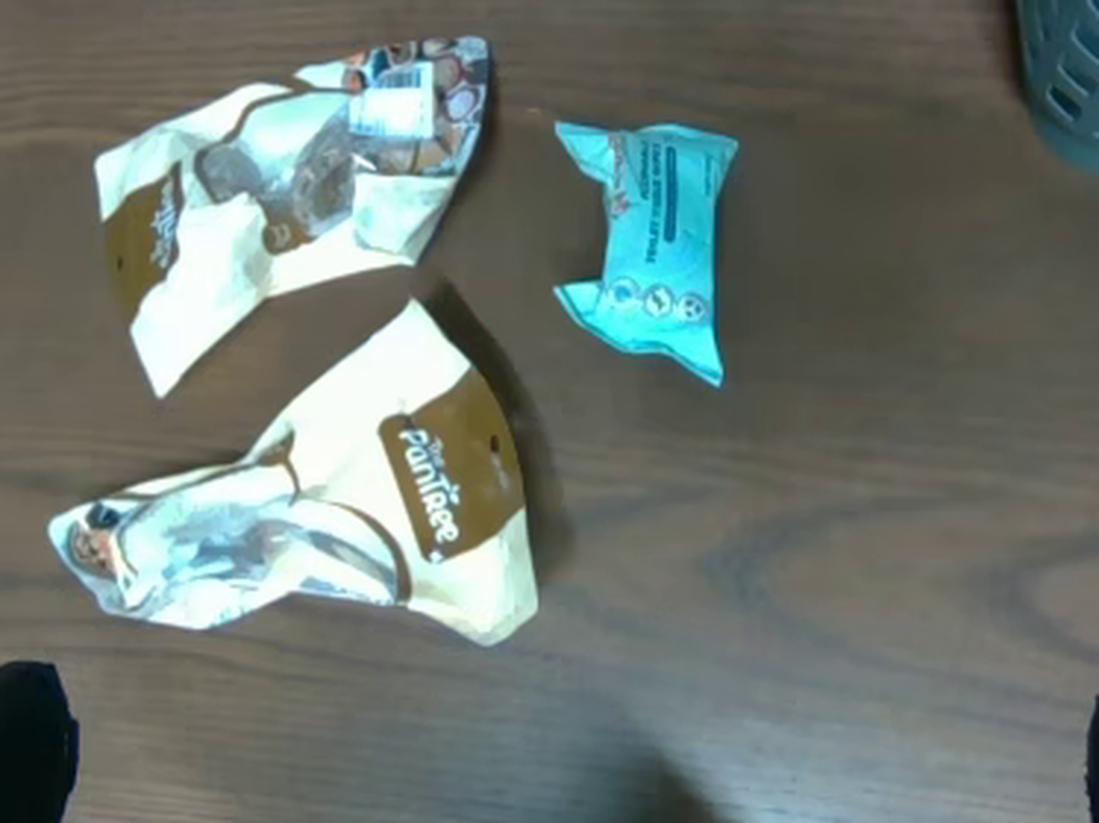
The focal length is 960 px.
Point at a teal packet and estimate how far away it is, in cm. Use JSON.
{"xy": [647, 307], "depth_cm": 40.4}
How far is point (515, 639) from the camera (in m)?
0.424
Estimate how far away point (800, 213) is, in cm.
44.7
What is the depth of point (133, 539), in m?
0.429
